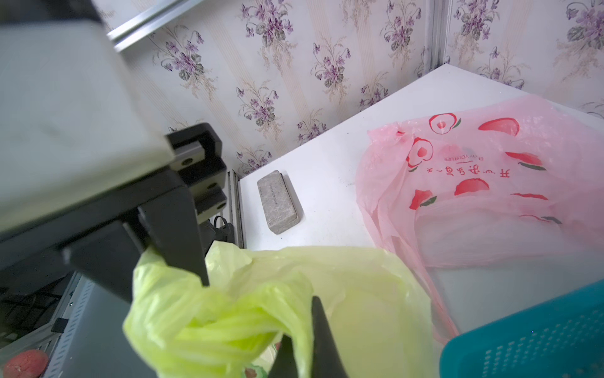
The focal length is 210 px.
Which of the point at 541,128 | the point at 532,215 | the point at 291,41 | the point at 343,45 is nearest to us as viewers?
the point at 532,215

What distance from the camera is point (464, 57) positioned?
1.925 feet

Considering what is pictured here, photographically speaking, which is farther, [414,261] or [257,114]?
[257,114]

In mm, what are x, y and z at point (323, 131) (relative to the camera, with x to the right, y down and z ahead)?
(68, -180, 725)

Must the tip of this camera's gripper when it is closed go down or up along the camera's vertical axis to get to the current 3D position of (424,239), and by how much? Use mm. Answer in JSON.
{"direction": "down", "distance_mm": 31}

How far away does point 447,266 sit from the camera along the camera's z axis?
0.32 m

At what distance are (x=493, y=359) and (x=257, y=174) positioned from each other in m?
0.57

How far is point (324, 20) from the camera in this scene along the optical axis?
53.0cm

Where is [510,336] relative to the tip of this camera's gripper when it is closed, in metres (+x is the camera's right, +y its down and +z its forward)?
(0.184, 0.074, 0.093)

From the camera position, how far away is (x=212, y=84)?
1.784 ft

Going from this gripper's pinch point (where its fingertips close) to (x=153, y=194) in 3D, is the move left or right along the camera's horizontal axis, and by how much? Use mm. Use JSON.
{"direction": "left", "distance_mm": 61}

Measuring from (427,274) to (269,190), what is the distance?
1.176 feet

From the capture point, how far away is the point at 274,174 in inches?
21.63

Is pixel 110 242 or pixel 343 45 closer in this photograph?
pixel 110 242

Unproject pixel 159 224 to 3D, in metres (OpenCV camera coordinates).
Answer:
(-0.058, 0.013, 0.084)

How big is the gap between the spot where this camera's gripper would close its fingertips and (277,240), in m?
0.38

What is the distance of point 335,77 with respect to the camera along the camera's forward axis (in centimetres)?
62.4

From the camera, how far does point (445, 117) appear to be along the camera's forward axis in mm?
448

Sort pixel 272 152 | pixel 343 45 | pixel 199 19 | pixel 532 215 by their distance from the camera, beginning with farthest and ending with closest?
pixel 272 152
pixel 343 45
pixel 199 19
pixel 532 215

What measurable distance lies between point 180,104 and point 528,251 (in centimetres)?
74.4

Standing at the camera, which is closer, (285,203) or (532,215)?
(532,215)

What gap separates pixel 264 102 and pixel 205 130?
1.765 feet

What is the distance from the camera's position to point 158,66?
49.0cm

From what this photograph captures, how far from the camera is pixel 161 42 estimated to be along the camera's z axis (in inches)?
18.41

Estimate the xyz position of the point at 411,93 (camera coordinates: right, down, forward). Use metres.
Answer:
(0.306, -0.251, 0.601)

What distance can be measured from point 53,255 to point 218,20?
55.4cm

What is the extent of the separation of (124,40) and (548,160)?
0.82m
